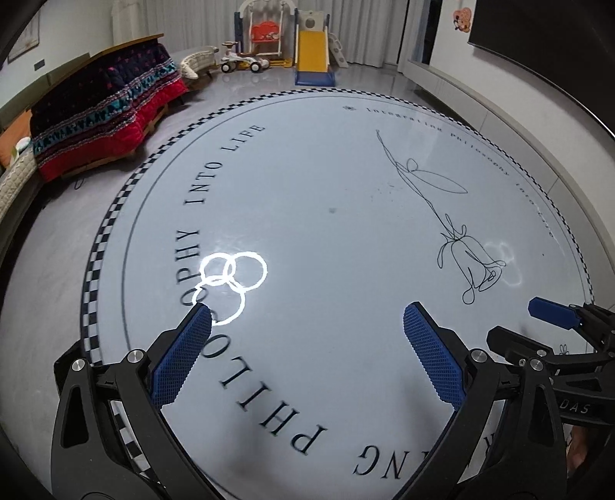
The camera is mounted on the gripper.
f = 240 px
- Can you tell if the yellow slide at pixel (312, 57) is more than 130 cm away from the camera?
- Yes.
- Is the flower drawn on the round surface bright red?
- No, the flower is drawn in thin black lines.
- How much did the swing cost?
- Can't tell from the photo.
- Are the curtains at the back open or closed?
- The curtains at the back look closed.
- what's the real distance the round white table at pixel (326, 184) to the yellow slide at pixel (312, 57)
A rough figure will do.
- Around 254 cm.
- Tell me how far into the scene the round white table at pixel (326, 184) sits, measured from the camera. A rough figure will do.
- It's roughly 25 cm from the lens.
